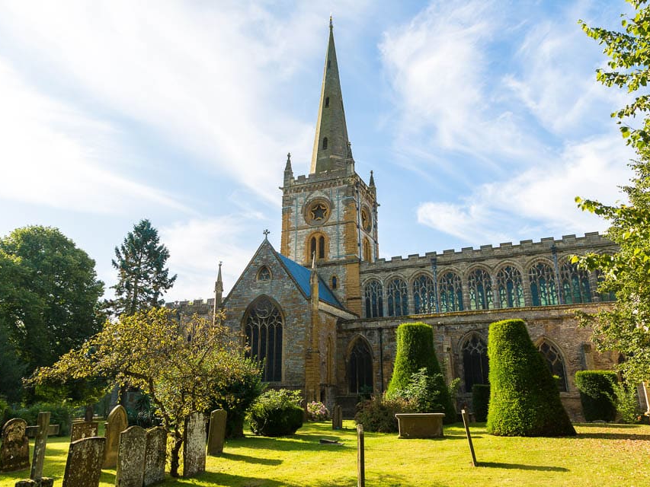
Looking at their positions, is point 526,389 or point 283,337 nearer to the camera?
point 526,389

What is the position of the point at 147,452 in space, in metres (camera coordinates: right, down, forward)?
(-3.44, 4.06, 9.31)

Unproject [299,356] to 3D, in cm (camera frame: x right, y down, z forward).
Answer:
(-144, 649, 2744)

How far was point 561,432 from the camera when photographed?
14208 mm

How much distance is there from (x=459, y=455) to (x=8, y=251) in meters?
33.2

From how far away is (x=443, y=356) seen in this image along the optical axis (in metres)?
27.1

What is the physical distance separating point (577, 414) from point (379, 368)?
34.9 ft

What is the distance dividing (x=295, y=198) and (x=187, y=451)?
114 ft

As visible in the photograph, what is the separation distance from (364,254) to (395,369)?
73.3 feet

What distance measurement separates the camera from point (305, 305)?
28280 mm

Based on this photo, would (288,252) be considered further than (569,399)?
Yes

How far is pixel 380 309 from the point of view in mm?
38424

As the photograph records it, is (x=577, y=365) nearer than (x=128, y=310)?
Yes

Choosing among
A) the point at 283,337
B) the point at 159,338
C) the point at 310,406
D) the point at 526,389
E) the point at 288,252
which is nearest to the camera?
the point at 159,338

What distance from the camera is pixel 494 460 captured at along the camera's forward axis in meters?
10.8

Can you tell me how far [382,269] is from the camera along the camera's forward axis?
39234 millimetres

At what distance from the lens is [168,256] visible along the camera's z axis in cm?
3688

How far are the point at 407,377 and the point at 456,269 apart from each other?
1903 centimetres

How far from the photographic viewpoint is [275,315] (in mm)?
29190

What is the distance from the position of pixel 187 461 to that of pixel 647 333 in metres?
13.4

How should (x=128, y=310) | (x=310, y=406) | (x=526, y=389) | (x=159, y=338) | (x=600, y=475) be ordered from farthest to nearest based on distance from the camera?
(x=128, y=310), (x=310, y=406), (x=526, y=389), (x=159, y=338), (x=600, y=475)

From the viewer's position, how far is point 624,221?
7.19m

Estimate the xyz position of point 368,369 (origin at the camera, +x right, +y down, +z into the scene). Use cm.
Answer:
(268, 776, 2941)
